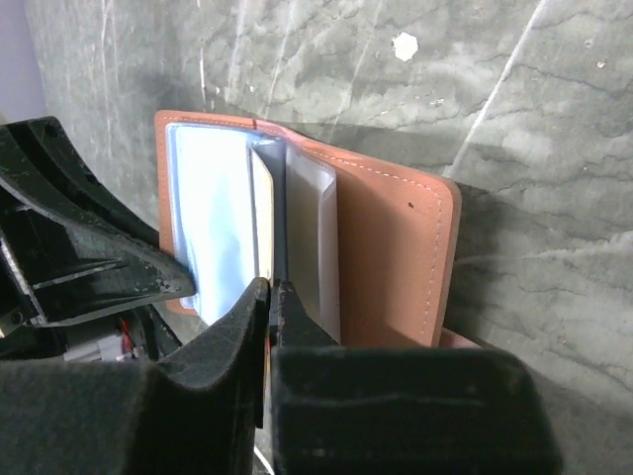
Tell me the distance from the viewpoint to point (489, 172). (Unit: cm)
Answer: 10.1 cm
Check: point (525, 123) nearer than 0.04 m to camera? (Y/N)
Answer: N
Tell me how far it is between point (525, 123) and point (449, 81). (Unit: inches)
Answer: 0.8 in
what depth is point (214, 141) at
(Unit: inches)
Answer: 6.9 in
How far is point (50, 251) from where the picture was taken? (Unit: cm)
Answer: 20.9 cm
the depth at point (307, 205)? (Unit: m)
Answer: 0.142 m
